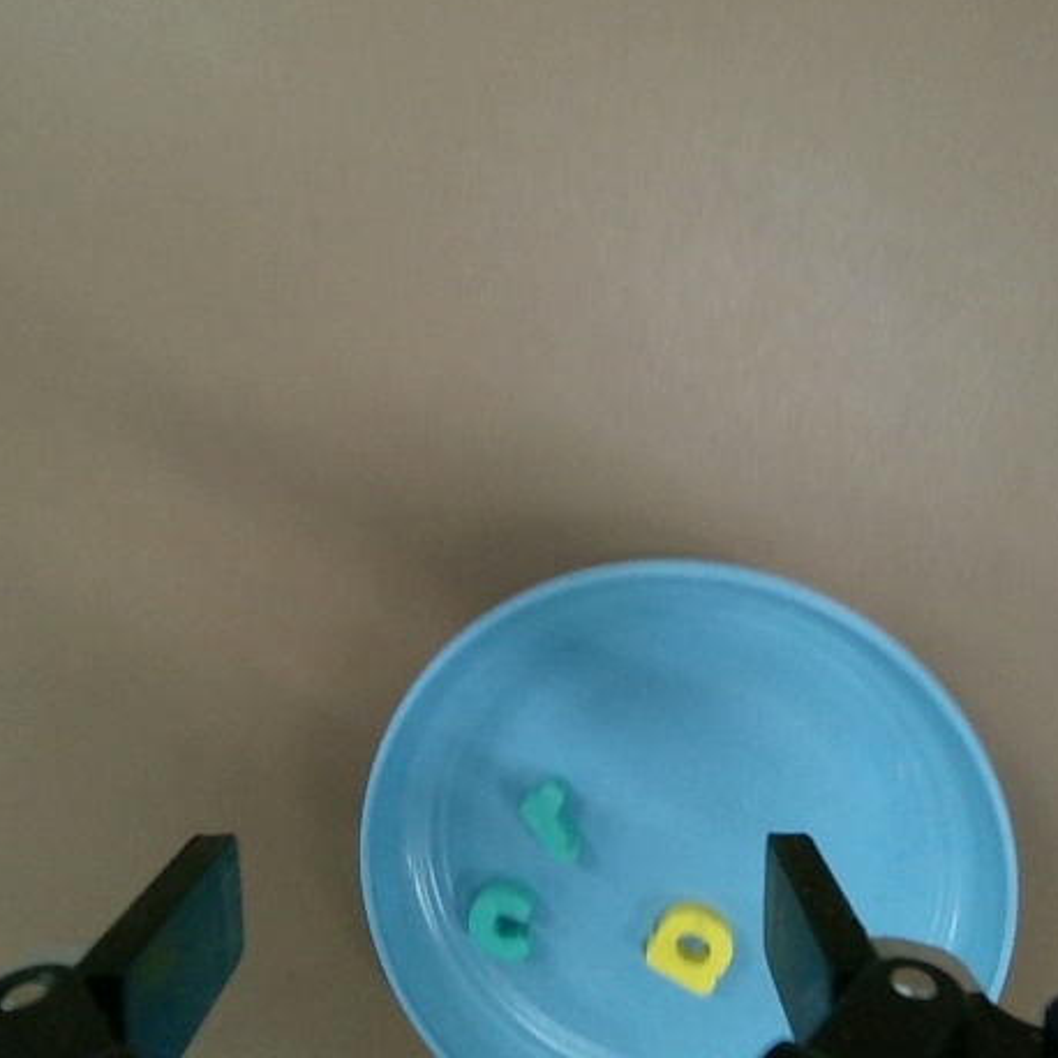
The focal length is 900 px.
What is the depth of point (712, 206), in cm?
27.2
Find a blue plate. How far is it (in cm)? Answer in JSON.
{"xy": [717, 705], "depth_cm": 28.2}
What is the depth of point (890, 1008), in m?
0.099
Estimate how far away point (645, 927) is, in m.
0.292
